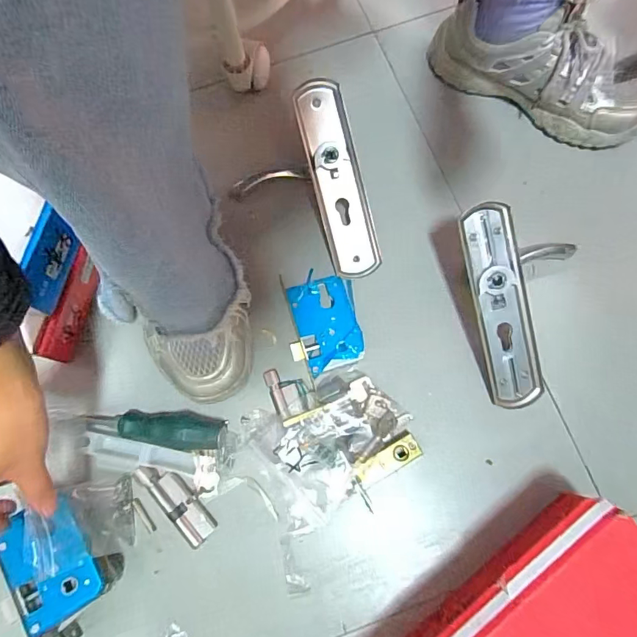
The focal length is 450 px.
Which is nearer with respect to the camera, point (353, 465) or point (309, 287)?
point (353, 465)

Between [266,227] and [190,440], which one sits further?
[266,227]

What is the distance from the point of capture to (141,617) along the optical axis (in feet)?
1.31

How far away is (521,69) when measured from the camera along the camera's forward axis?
18.34 inches

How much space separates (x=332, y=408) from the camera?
424 millimetres

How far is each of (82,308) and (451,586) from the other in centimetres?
43.4

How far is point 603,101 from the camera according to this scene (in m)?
0.45

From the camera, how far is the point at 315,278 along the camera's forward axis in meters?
0.47

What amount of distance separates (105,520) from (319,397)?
0.733 feet

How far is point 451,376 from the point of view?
44.1 centimetres

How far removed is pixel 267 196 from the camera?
493mm

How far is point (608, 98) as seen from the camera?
0.45 meters

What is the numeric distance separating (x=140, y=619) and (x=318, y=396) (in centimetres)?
25.2

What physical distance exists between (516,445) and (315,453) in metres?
0.19

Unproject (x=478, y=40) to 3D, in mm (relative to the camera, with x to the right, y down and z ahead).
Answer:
(164, -285, 458)

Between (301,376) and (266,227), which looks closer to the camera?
(301,376)

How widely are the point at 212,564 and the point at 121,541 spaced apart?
0.09 meters

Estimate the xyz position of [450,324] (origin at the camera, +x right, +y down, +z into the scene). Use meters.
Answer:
(0.135, 0.006, 0.457)

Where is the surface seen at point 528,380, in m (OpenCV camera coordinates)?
(0.202, 0.060, 0.431)

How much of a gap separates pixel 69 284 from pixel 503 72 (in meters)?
0.49

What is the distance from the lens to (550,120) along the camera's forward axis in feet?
1.60
